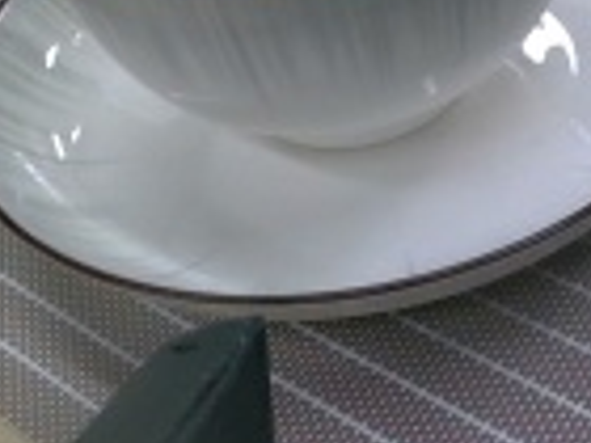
Prompt: What's the distance to pixel x=246, y=94 from the camera position (m)? Reply in plain English.
Response: Pixel x=246, y=94 sits 0.178 metres from the camera.

Prompt: What's the distance from my viewpoint to pixel x=187, y=200 (m)? Reply in plain English.
Response: Pixel x=187, y=200 appears at a camera distance of 0.225 metres.

Prompt: Say how far pixel x=542, y=170 is from pixel x=394, y=153. (in m) Reply in plain English.
Response: The distance from pixel x=542, y=170 to pixel x=394, y=153 is 0.035 metres.

